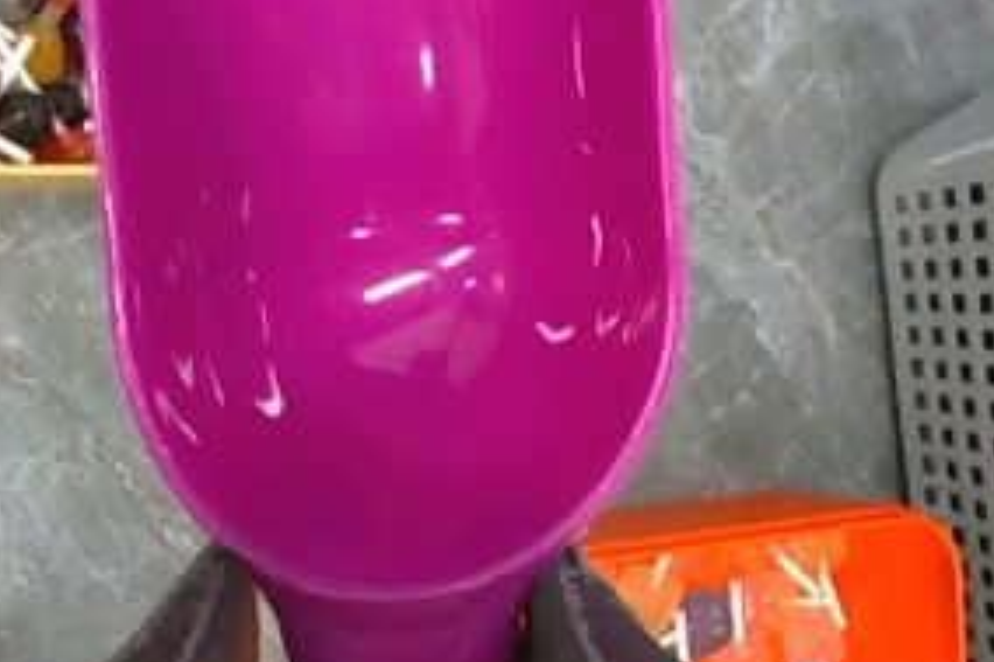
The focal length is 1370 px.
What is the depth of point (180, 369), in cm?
14.6
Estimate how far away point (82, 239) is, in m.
0.345
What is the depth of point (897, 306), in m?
0.438
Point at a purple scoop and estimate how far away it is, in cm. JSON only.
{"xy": [376, 36], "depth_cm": 14.8}
